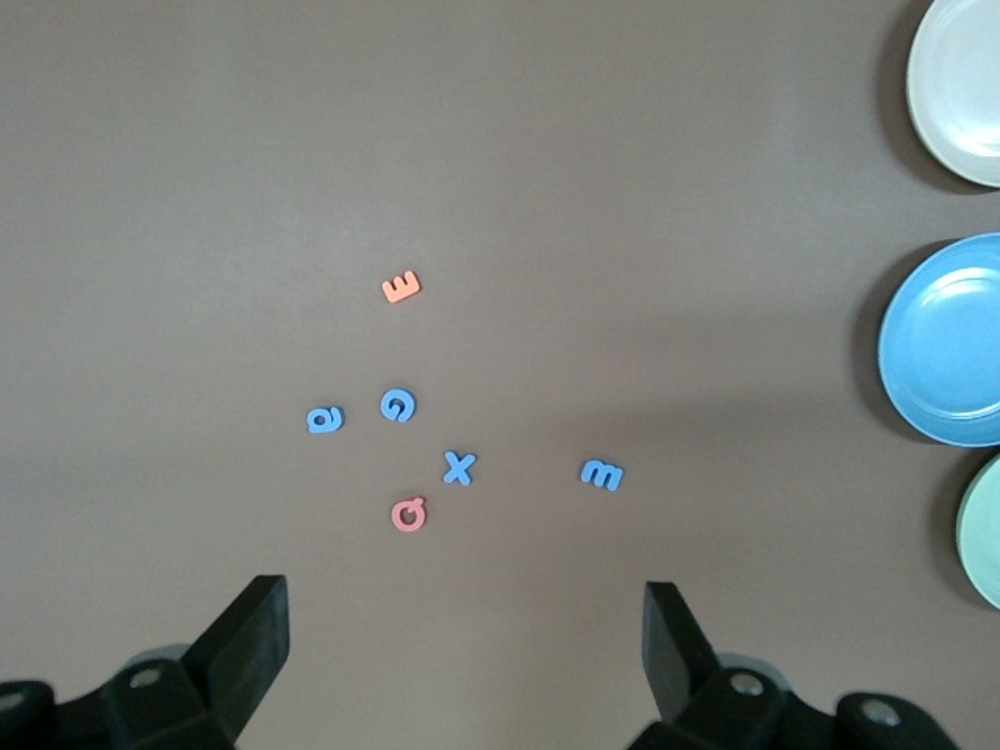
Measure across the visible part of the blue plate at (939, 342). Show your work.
Real size ≈ 17.6 cm
Edge pixels: (939, 252), (939, 439)
Apparent size = 439 − 252 = 187 px
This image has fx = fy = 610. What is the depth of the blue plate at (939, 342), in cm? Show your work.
Distance = focal length × real size ÷ apparent size = 610 × 17.6 ÷ 187 = 57.4 cm
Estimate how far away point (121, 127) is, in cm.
55.5
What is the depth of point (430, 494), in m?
0.61
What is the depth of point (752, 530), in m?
0.61
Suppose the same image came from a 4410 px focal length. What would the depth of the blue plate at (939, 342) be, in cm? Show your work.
Distance = focal length × real size ÷ apparent size = 4410 × 17.6 ÷ 187 = 415.1 cm
